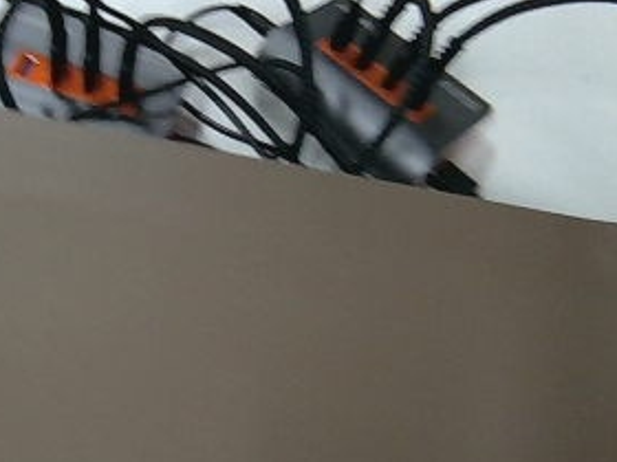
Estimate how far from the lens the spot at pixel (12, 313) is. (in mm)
337

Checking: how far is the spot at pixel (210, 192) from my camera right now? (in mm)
370

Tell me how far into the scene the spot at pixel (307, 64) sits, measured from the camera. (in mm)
454

